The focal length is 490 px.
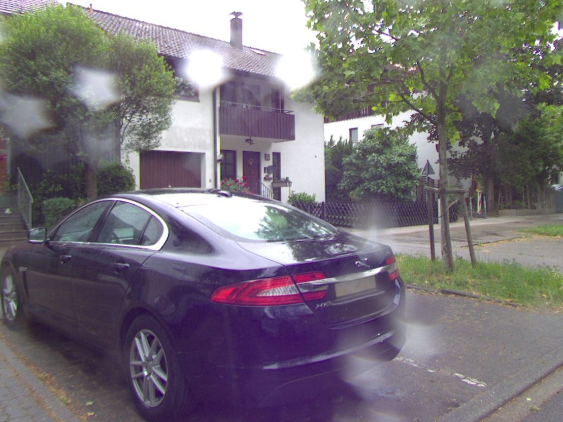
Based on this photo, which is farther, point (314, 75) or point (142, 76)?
point (142, 76)

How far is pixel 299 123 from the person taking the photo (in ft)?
71.3

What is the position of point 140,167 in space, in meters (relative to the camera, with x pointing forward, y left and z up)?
(15.54, 4.56, 1.35)

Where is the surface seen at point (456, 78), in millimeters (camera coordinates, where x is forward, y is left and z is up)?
(8426, -3025, 2221)

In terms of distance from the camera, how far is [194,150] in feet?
54.8

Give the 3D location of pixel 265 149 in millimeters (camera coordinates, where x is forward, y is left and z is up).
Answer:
(20393, 690, 2469)

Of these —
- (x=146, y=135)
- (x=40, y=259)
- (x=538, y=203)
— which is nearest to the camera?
(x=40, y=259)

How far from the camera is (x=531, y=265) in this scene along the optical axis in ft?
27.2

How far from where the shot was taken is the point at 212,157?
1715cm

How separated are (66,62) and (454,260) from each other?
8747 mm

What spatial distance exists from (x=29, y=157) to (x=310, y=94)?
29.3ft

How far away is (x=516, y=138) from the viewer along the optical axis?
25.6 metres

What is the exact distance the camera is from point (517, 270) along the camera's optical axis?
778cm

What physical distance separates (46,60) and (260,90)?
1118 centimetres

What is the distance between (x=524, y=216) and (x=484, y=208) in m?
2.06

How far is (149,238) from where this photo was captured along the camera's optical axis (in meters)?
3.38

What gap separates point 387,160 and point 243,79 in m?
6.59

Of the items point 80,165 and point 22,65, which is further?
point 80,165

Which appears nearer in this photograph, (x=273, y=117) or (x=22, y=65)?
(x=22, y=65)

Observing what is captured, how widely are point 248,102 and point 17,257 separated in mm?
15725

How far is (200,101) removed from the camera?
55.2 ft

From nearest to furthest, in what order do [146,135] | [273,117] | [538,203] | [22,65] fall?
[22,65], [146,135], [273,117], [538,203]

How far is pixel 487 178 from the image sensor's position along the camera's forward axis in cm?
2670
